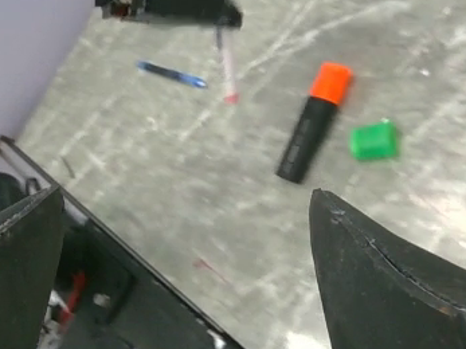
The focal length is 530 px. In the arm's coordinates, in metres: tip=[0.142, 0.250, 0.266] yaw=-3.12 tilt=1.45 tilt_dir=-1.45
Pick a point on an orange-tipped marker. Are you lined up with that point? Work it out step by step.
Orange-tipped marker: pixel (328, 93)
Spot straight below the gripper: (459, 337)
Gap right in the picture ≈ -0.055 m
Gap up in the picture ≈ 0.195 m
Picture right, in the arm's axes = (cos(yaw), sin(yaw)) = (cos(-3.12), sin(-3.12)) = (-1.000, -0.022)
Picture up, in the arm's axes = (-sin(yaw), cos(yaw)) = (0.022, -1.000)
Move = gap right * picture right + gap up * picture up = -0.055 * (-1.000, -0.022) + 0.195 * (0.022, -1.000) = (0.059, -0.194) m
New position = tip + move = (0.142, 0.250) + (0.059, -0.194) = (0.201, 0.056) m
Length of the move = sqrt(0.059^2 + (-0.194)^2) = 0.203 m
Lined up (within 0.02 m)? 0.203 >= 0.02, so no
